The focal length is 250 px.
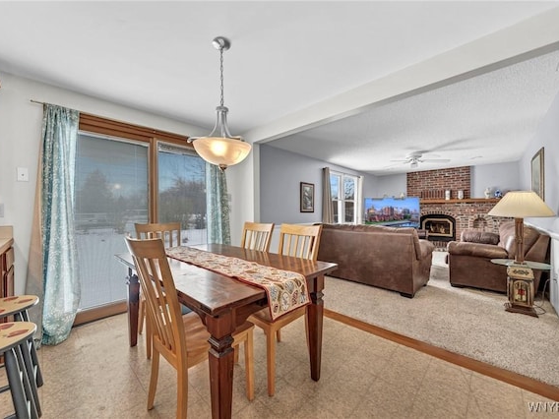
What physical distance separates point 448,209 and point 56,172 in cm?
835

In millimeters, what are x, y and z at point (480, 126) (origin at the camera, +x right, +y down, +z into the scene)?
(2932, -1216, 3694)

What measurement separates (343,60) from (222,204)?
7.66 feet

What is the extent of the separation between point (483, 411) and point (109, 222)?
344 cm

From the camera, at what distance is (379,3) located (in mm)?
1478

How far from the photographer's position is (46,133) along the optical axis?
85.6 inches

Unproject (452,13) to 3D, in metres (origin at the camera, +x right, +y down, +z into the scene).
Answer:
(1.07, -1.22, 1.56)

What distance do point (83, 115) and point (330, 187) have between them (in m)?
4.82

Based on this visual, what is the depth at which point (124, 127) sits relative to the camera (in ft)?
9.02

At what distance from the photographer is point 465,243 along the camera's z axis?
3522mm

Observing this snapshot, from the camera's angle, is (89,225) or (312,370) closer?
(312,370)

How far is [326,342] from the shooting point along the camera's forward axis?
83.6 inches

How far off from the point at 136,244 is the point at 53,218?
181 centimetres

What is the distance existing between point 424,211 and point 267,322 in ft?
24.0

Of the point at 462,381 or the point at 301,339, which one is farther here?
the point at 301,339

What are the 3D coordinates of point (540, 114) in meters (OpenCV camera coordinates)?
(3.31, -1.21, 3.24)

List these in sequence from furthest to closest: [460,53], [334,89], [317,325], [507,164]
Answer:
1. [507,164]
2. [334,89]
3. [460,53]
4. [317,325]

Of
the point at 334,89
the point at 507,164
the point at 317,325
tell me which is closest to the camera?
the point at 317,325

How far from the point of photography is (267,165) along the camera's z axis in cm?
457

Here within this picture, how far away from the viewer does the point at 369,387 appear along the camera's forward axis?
1.60 metres

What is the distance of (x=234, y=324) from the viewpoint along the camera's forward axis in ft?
3.66

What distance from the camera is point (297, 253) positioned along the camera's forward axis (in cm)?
217

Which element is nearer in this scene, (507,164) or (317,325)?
(317,325)
